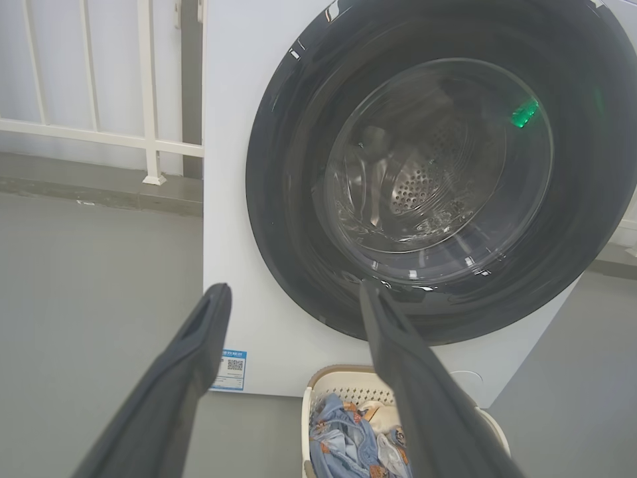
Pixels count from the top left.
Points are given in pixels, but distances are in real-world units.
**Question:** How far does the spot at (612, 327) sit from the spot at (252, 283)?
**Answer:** Looks like 1214 millimeters.

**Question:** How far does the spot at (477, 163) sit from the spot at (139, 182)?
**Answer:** Looks like 1111 millimeters.

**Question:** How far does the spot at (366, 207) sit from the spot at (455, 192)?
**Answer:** Looks like 130 millimeters.

